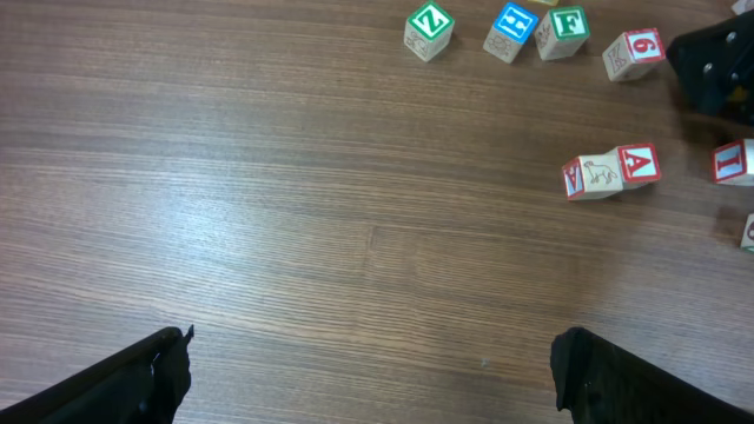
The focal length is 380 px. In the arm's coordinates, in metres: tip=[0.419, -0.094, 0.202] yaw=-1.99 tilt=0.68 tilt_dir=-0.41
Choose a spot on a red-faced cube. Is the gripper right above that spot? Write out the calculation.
Red-faced cube: at (734, 154)
Going straight down, the gripper lands at: (376, 316)
Gap right in the image: about 0.285 m
Gap up in the image: about 0.129 m
Image right, in the arm's axes = (cos(yaw), sin(yaw)) = (cos(-1.99), sin(-1.99)) = (-0.407, -0.913)
Image up, in the arm's axes = (-sin(yaw), cos(yaw)) = (0.913, -0.407)
Move = gap right * image right + gap up * image up = 0.285 * (-0.407, -0.913) + 0.129 * (0.913, -0.407) = (0.002, -0.313) m
New position = tip + move = (0.419, -0.094) + (0.002, -0.313) = (0.421, -0.407) m
Distance to move = sqrt(0.002^2 + (-0.313)^2) = 0.313 m
Lined up (within 0.02 m)? 0.313 >= 0.02, so no
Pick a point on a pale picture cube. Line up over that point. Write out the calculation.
Pale picture cube: at (514, 25)
Going straight down, the gripper lands at: (376, 316)
Gap right in the image: about 0.113 m
Gap up in the image: about 0.241 m
Image right, in the arm's axes = (cos(yaw), sin(yaw)) = (cos(-1.99), sin(-1.99)) = (-0.407, -0.913)
Image up, in the arm's axes = (-sin(yaw), cos(yaw)) = (0.913, -0.407)
Move = gap right * image right + gap up * image up = 0.113 * (-0.407, -0.913) + 0.241 * (0.913, -0.407) = (0.174, -0.201) m
New position = tip + move = (0.419, -0.094) + (0.174, -0.201) = (0.593, -0.295) m
Distance to move = sqrt(0.174^2 + (-0.201)^2) = 0.266 m
Lined up to begin with (within 0.02 m)? 0.266 >= 0.02, so no
